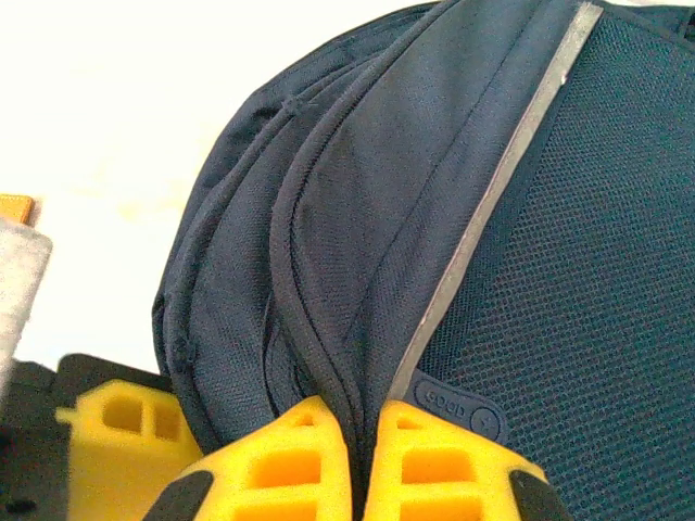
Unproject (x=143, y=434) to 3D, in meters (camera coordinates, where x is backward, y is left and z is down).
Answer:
(-0.105, 0.051, 0.042)

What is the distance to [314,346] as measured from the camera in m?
0.089

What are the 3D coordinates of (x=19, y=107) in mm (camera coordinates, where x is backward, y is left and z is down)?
(-399, 310, -148)

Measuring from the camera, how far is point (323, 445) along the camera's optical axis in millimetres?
71

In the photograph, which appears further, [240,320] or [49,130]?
[49,130]

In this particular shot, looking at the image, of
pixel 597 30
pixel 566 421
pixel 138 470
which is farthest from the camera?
pixel 597 30

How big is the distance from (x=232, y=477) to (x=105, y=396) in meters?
0.062

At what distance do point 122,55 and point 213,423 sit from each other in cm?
41.1

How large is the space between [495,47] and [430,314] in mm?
107

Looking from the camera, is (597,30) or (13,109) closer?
(597,30)

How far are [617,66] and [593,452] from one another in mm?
148

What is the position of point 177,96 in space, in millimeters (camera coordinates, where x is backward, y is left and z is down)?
(-356, 143, -142)

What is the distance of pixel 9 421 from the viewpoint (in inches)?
3.43

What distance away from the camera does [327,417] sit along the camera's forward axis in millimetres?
81

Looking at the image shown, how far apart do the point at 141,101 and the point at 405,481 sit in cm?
38.9

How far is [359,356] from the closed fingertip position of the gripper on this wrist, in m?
0.015

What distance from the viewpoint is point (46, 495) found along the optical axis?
0.306 feet

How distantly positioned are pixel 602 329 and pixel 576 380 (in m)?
0.020

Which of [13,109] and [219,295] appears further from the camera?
[13,109]

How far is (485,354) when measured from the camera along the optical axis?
133 millimetres

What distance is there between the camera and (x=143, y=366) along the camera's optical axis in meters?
0.267

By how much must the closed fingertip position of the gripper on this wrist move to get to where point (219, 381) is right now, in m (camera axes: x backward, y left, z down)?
(-0.015, 0.033, -0.006)

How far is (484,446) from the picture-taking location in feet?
0.231

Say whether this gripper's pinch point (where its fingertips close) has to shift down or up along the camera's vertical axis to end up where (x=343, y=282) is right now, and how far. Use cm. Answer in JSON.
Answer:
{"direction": "up", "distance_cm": 3.1}

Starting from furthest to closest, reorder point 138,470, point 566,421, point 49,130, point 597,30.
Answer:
1. point 49,130
2. point 597,30
3. point 566,421
4. point 138,470

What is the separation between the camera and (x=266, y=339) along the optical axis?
0.349ft

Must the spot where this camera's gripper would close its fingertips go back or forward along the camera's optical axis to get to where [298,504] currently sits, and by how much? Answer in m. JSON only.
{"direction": "back", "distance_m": 0.036}
